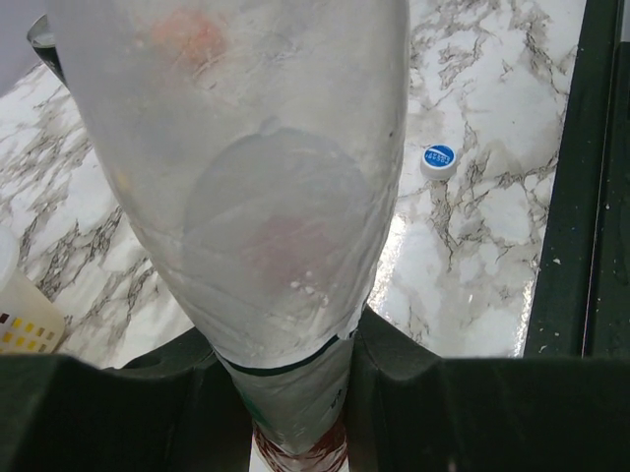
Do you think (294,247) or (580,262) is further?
(580,262)

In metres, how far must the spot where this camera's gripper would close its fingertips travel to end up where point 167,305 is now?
0.215

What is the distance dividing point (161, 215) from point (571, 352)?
288 millimetres

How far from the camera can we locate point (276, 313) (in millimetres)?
66

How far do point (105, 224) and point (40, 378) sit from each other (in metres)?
0.399

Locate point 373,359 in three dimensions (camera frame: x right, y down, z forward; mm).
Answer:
(11, 23, 75)

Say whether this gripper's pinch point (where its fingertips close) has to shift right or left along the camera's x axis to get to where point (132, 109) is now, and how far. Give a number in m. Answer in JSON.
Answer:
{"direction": "left", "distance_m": 0.020}

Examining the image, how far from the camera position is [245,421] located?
9.7cm

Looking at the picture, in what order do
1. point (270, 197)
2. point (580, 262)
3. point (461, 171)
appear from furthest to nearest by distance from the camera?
point (461, 171)
point (580, 262)
point (270, 197)

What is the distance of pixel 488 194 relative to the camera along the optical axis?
322 millimetres

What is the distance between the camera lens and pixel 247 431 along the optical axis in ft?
0.331

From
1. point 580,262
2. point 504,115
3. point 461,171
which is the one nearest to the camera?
point 580,262

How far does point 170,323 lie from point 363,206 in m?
0.291

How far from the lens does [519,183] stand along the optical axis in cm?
32.2

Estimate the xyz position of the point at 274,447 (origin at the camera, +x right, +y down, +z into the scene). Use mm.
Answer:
(-12, 57, 105)

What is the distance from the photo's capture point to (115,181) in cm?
6.1

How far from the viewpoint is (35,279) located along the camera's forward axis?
364 millimetres

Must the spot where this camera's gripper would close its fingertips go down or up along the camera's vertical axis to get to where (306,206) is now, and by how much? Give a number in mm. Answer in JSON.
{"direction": "up", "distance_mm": 24}

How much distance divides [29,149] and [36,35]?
230 millimetres

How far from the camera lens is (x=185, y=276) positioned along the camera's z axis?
0.064m

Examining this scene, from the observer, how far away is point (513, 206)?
0.312 metres

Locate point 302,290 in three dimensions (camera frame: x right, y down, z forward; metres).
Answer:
(-0.003, 0.008, 0.065)

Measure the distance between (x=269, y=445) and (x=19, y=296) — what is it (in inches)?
9.67

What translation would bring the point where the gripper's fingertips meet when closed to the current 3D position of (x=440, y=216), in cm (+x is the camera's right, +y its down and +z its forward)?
(10.8, -3.9, 17.0)

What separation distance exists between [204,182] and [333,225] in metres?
0.021

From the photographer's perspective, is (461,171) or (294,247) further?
(461,171)

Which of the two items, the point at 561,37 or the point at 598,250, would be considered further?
the point at 561,37
